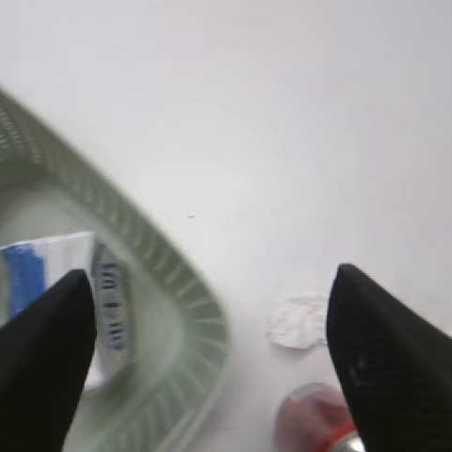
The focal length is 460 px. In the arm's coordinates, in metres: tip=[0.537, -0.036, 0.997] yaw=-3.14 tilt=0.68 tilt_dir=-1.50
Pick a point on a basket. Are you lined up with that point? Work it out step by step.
Basket: pixel (188, 311)
Where the gripper would land, going straight down: (226, 318)
Error right in the picture ~ -0.028 m
Error up in the picture ~ 0.006 m
Picture right, in the arm's axes = (cos(yaw), sin(yaw)) = (cos(-3.14), sin(-3.14)) = (-1.000, -0.002)
Picture up, in the arm's axes = (-sin(yaw), cos(yaw)) = (0.002, -1.000)
Move = error right * picture right + error up * picture up = -0.028 * (-1.000, -0.002) + 0.006 * (0.002, -1.000) = (0.028, -0.006) m
Goal = tip + move = (0.537, -0.036) + (0.028, -0.006) = (0.565, -0.042) m
Length of the move = sqrt(0.028**2 + (-0.006)**2) = 0.029 m
Lined up (within 0.02 m)? 0.029 >= 0.02, so no
